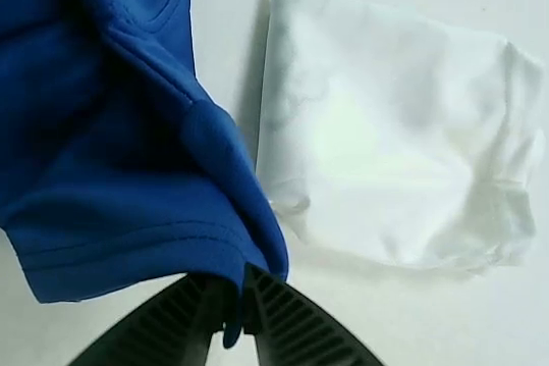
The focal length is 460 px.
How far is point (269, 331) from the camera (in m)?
0.102
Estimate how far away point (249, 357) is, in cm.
22.9
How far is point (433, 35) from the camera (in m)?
0.247
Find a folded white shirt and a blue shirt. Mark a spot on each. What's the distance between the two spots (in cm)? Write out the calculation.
Folded white shirt: pixel (395, 138), depth ~ 23.7 cm
Blue shirt: pixel (101, 116), depth ~ 18.2 cm
Gap across the image ~ 13.2 cm
Depth gap = 23.7 - 18.2 = 5.5 cm
Straight-line distance = sqrt(gap across the image**2 + depth gap**2) = sqrt(13.2**2 + 5.5**2) = 14.3 cm
